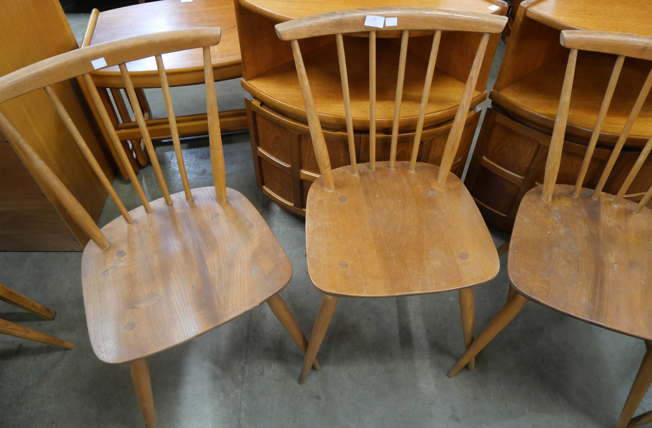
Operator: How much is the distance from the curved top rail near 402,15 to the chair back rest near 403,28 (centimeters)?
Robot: around 2.1 centimeters
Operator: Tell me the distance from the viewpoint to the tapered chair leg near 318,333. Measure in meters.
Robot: around 0.972 meters
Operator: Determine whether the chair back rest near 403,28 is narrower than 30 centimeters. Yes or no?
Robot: no
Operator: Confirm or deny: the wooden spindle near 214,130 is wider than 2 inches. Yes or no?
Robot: no
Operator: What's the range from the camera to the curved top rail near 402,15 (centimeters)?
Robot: around 85.3 centimeters
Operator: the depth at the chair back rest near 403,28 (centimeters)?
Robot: around 86.3 centimeters
